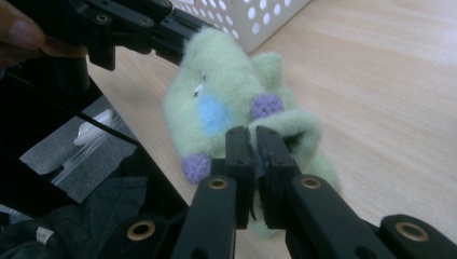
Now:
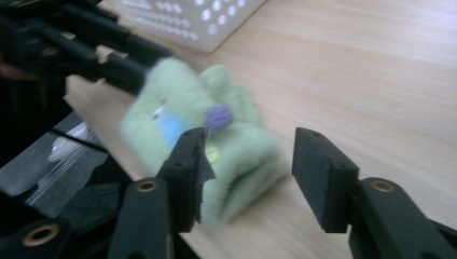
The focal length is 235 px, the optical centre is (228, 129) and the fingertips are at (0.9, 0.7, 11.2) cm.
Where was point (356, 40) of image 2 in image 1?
[417, 48]
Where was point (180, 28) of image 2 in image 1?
[222, 25]
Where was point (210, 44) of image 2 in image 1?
[251, 44]
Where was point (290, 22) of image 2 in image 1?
[339, 24]
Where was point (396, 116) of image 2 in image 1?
out of view
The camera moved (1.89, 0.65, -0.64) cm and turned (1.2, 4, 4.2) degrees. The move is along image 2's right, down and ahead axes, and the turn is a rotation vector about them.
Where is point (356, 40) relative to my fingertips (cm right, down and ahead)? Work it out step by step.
In image 1: (417, 48)
Lens distortion: small
With the camera's turn undone = (417, 48) rotated by (-1.2, -4, -4.2) degrees = (384, 45)
Parallax in x = 384 - 356 = 28 px
Pixels from centre = 384 - 228 = 156 px
Depth = (focal length * move right - pixels from centre * move ahead) / parallax = (235 * 1.89 - 156 * (-0.64)) / 28 = (444.15 - (-99.84)) / 28 = 543.99 / 28 = 19.4 cm
Right of the camera = (x - centre x) * depth / focal length = (356 - 228) * 19.4 / 235 = 10.6 cm
Down from the camera = (y - centre y) * depth / focal length = (40 - 129) * 19.4 / 235 = -7.3 cm
From the fingertips = (right, down, depth) - fingertips = (10.6, -7.3, 19.4) - (0.9, 0.7, 11.2) = (9.7, -8.0, 8.2) cm
Would the fingertips close on that exact spot? no
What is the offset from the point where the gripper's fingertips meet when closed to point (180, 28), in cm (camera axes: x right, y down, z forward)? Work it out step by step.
In image 1: (222, 25)
Lens distortion: small
With the camera's turn undone = (222, 25) rotated by (-1.2, -4, -4.2) degrees = (198, 32)
Parallax in x = 198 - 180 = 18 px
Pixels from centre = 198 - 228 = -30 px
Depth = (focal length * move right - pixels from centre * move ahead) / parallax = (235 * 1.89 - (-30) * (-0.64)) / 18 = (444.15 - 19.2) / 18 = 424.95 / 18 = 23.6 cm
Right of the camera = (x - centre x) * depth / focal length = (180 - 228) * 23.6 / 235 = -4.8 cm
Down from the camera = (y - centre y) * depth / focal length = (28 - 129) * 23.6 / 235 = -10.1 cm
From the fingertips = (right, down, depth) - fingertips = (-4.8, -10.1, 23.6) - (0.9, 0.7, 11.2) = (-5.7, -10.8, 12.4) cm
Would the fingertips close on that exact spot? no
